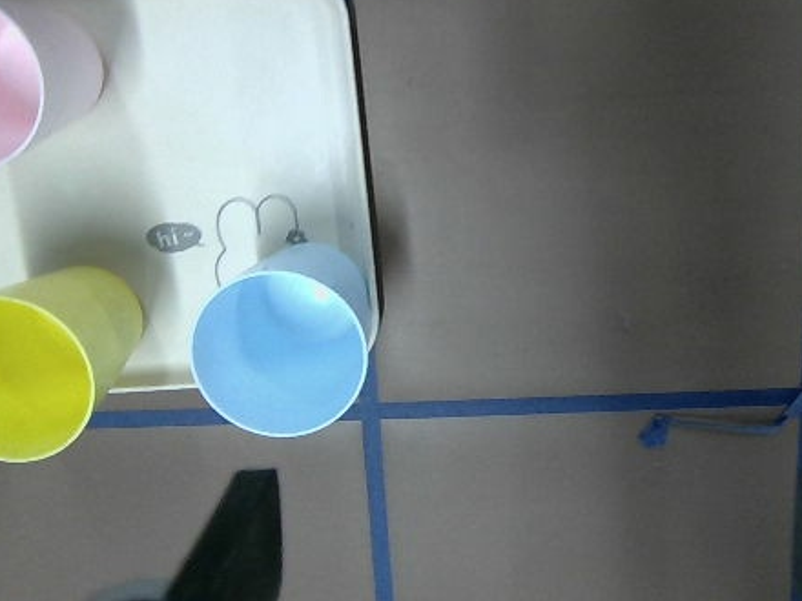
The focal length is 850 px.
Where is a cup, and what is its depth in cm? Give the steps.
Pixel: (20, 361)
Edge pixels: (9, 286), (64, 446)
Apparent size = √((64 - 9)² + (446 - 286)²) = 169 px
Actual size ≈ 7.5 cm
Depth = focal length · actual size / apparent size = 850 · 7.5 / 169 = 37.7 cm
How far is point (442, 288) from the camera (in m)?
0.448
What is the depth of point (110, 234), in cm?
43.8
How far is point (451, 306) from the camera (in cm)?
45.0
